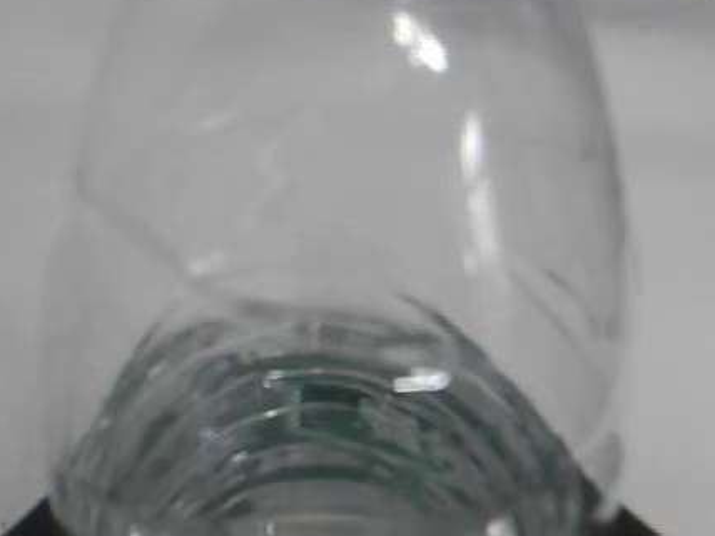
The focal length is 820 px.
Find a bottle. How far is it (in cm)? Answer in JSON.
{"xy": [339, 299], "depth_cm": 28.6}
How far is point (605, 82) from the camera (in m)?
0.460
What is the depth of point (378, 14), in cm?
51.2
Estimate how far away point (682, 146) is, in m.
0.394
